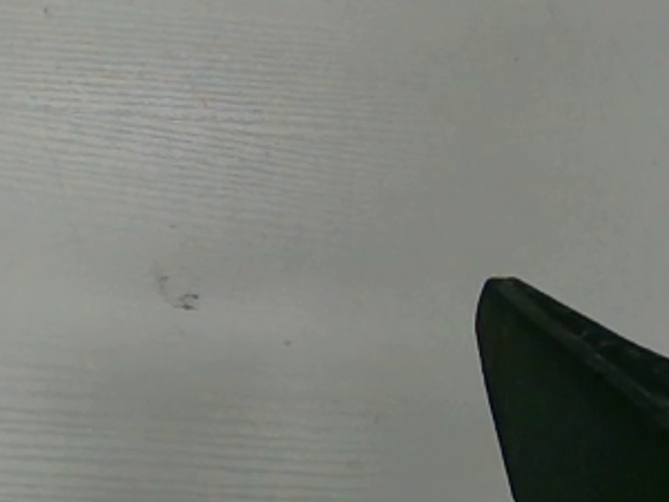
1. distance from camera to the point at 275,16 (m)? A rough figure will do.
0.32
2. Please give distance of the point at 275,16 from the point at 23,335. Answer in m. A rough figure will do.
0.15
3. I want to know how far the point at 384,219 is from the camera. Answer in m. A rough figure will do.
0.33
